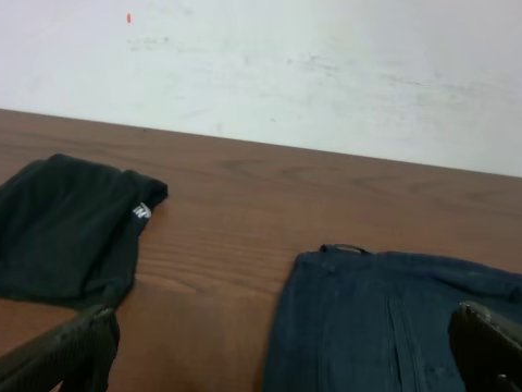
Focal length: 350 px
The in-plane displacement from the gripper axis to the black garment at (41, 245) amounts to 210 mm to the left and 97 mm down.
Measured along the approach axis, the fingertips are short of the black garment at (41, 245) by 180 mm.
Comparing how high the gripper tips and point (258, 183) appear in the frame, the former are lower.
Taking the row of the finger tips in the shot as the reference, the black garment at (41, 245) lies above it.
